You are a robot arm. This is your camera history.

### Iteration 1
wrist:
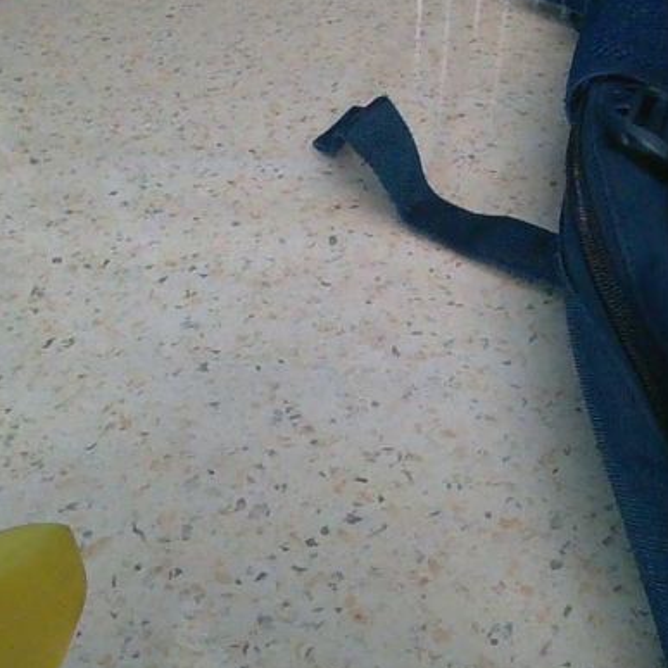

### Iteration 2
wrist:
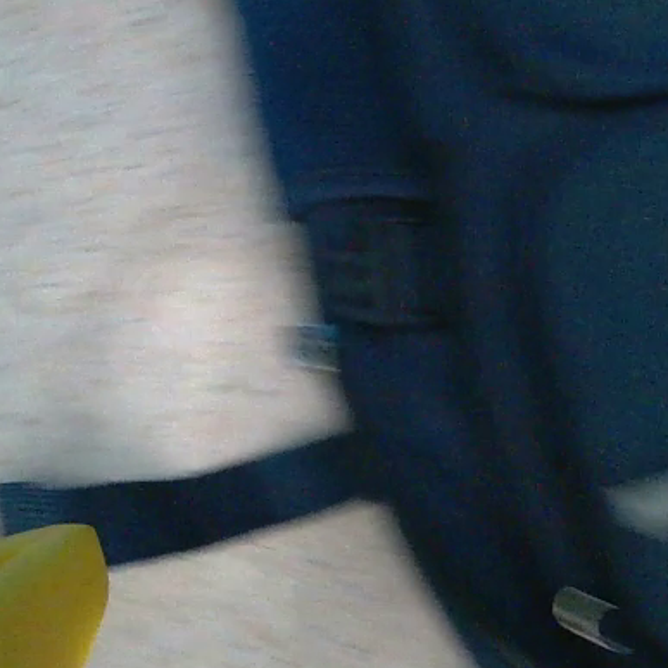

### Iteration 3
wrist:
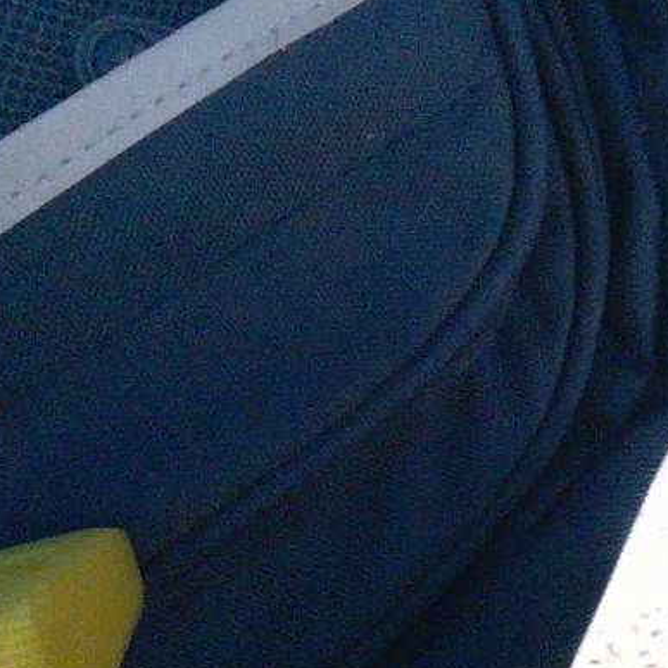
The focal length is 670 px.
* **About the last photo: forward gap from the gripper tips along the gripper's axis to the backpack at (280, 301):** 30 mm
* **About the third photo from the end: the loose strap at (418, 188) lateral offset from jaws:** 2 mm right
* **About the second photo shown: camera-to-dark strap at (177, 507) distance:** 204 mm
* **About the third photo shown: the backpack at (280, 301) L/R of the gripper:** left
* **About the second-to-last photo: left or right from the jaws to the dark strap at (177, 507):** left
